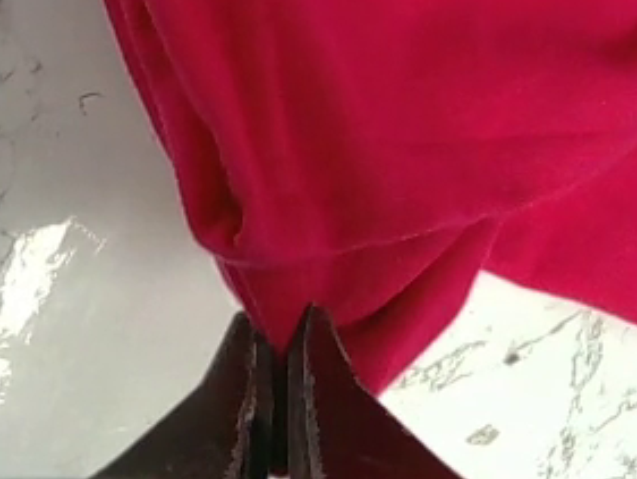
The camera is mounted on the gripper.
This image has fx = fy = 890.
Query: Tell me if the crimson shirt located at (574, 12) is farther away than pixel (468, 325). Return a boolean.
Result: False
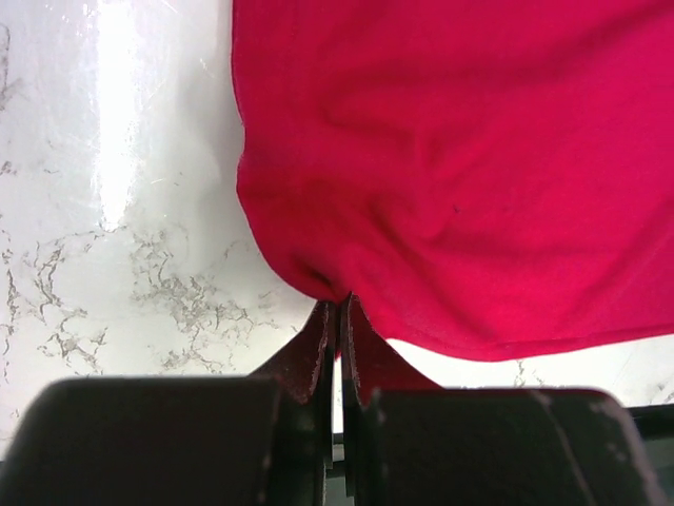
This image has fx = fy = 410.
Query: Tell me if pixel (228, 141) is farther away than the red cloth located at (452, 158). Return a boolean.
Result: False
